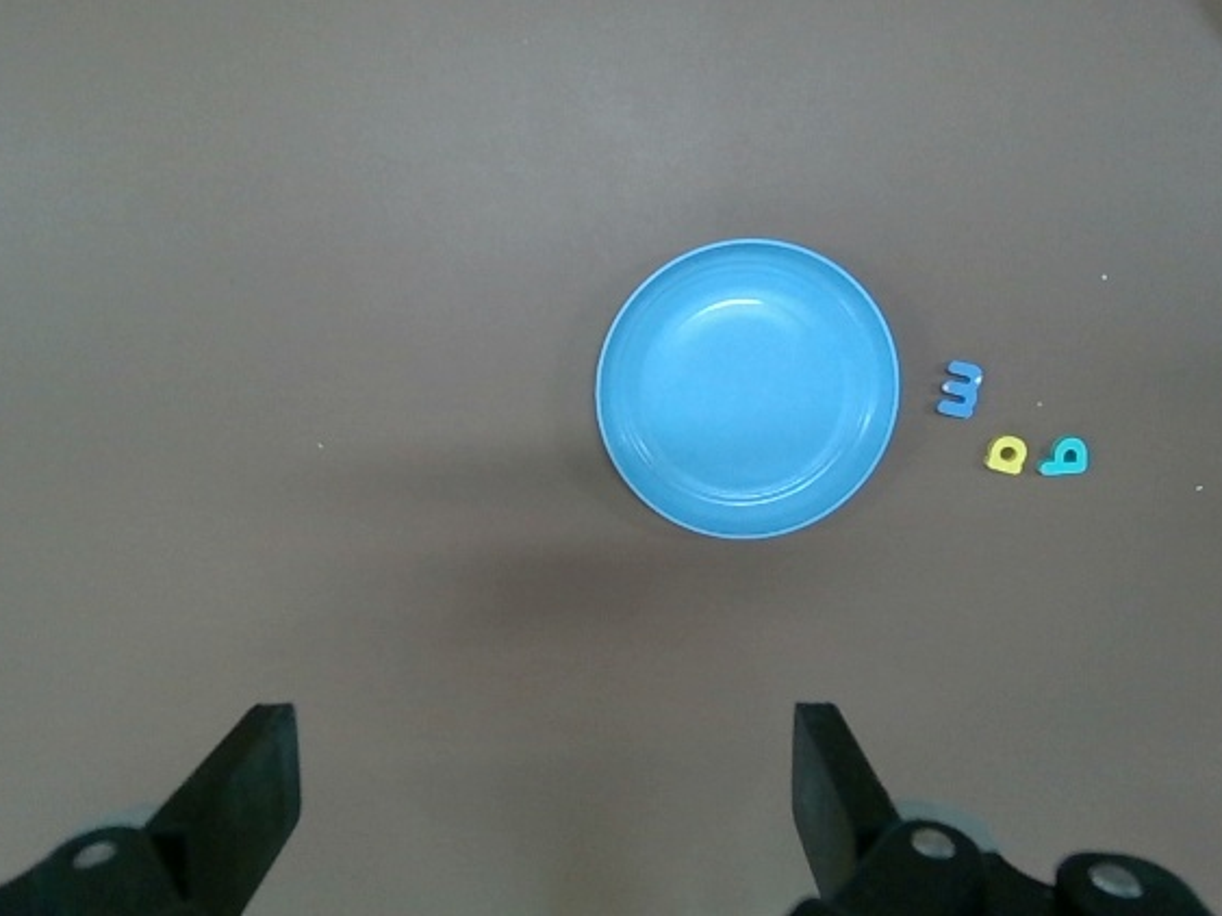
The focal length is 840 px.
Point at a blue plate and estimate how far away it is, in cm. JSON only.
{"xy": [747, 385], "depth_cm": 56.4}
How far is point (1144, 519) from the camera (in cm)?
58.1
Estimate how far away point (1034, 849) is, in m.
0.62
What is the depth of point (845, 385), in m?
0.56
